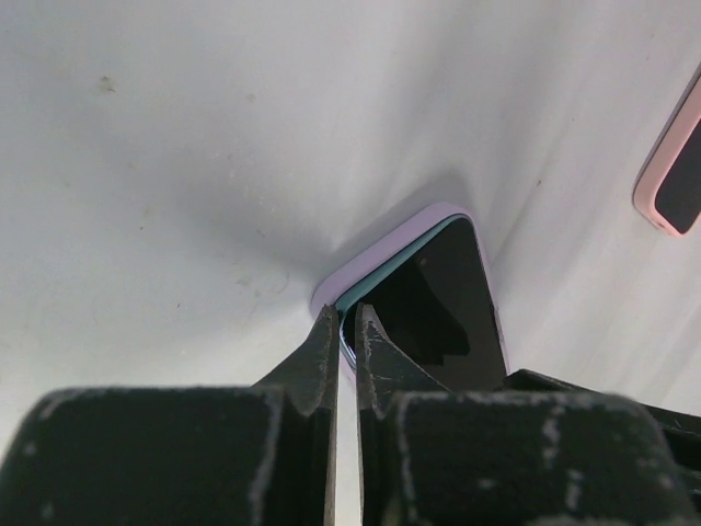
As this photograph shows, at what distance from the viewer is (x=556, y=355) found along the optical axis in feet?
0.924

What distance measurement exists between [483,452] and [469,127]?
155 mm

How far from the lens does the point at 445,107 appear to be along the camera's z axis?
159 millimetres

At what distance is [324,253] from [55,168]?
0.271 ft

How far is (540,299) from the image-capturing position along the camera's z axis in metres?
0.245

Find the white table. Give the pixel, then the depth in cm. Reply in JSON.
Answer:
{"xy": [219, 132], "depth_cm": 12.1}

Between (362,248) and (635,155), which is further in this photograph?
(635,155)

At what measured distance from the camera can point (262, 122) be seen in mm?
126

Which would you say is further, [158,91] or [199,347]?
[199,347]

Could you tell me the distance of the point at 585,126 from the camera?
0.679 ft

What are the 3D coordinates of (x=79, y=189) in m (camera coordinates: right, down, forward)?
(-0.068, -0.017, 0.109)

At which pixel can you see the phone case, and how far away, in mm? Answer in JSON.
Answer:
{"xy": [378, 250], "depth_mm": 165}

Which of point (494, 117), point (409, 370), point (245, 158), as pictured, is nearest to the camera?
point (409, 370)

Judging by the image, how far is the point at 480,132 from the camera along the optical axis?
172 mm

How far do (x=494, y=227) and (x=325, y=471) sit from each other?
0.161 m

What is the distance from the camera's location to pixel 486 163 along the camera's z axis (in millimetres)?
181

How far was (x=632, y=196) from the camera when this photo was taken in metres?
0.257

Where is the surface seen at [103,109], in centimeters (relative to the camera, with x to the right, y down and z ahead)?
(-6.0, -3.6, 10.5)
